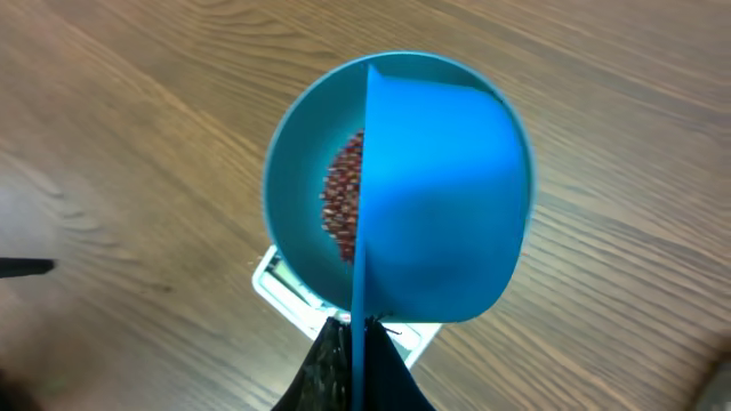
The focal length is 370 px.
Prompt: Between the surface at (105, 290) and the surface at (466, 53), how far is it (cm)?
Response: Around 42.7 cm.

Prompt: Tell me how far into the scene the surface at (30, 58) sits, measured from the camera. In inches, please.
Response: Estimated at 17.8 in.

